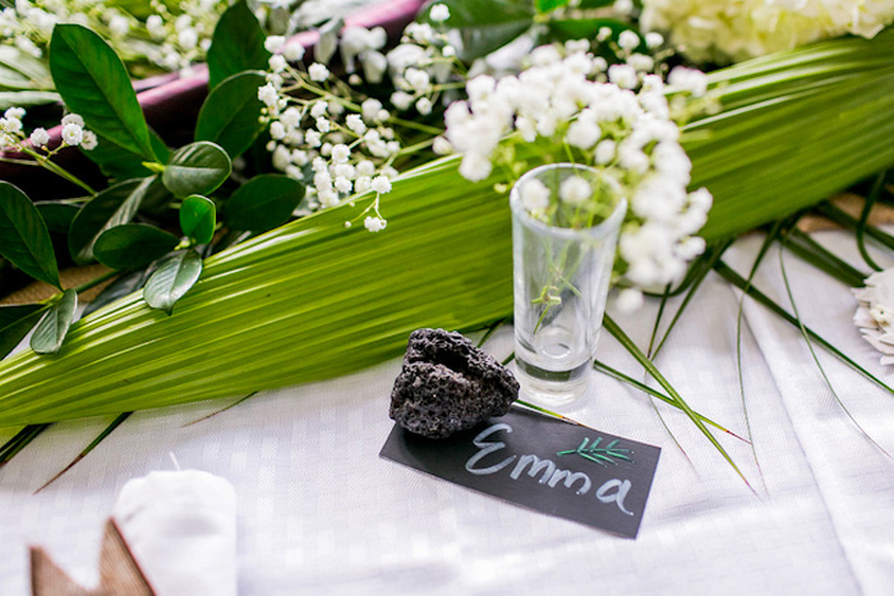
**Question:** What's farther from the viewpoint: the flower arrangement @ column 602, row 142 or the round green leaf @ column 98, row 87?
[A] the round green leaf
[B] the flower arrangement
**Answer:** [A]

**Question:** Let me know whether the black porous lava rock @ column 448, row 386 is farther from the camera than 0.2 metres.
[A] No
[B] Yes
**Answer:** [B]

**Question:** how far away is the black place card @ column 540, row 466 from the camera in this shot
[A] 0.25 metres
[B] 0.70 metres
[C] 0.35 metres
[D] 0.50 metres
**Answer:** [C]

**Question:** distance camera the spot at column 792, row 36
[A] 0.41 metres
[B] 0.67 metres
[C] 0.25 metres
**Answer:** [A]

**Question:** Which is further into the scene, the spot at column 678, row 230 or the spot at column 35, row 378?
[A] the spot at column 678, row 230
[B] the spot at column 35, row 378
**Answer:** [B]

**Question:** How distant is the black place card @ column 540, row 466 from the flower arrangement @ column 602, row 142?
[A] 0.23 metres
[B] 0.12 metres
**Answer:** [B]

